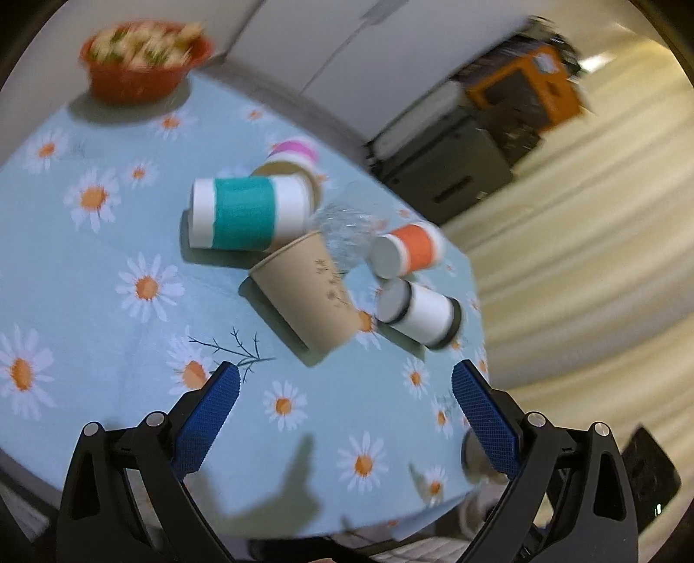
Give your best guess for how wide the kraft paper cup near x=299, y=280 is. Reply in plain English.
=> Something like 5.5 centimetres.
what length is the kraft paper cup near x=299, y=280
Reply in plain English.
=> close to 8.7 centimetres
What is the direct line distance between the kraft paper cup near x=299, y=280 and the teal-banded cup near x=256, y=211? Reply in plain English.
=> 6.1 centimetres
